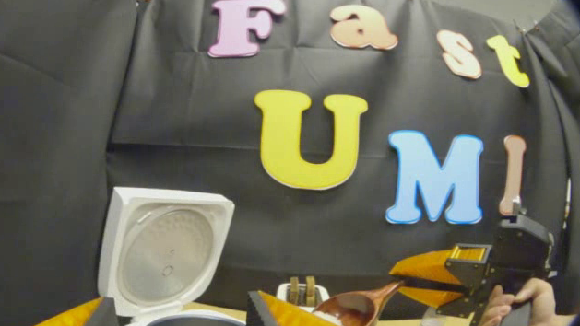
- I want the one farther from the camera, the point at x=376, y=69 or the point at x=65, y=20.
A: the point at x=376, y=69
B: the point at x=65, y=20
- A
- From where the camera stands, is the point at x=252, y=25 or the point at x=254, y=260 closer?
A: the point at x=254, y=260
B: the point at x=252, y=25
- A
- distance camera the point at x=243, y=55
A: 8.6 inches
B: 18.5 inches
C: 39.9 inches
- C
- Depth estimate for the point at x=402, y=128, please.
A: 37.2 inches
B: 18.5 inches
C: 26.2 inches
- A
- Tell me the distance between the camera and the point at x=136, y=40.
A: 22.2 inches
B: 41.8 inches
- B
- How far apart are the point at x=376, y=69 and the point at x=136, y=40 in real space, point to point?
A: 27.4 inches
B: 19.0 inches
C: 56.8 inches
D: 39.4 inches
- D
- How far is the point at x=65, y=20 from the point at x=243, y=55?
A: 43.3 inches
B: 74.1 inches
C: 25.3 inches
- C
